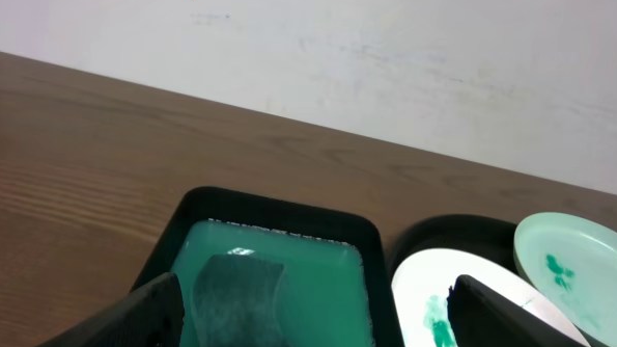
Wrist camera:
Of pixel 88,30 and pixel 324,250, the one farther from the camera is pixel 88,30.
From the viewpoint of this photo, pixel 220,90 is fifty-nine centimetres away.
Pixel 393,91 appears at a camera distance of fifty-seven centimetres.
Pixel 467,297 and pixel 164,111 differ in depth, and the closer of them is pixel 467,297.
Pixel 554,210 lies at roughly fifty-five centimetres from the camera.
The direct distance between pixel 164,111 and pixel 324,250 works out to thirty-five centimetres.
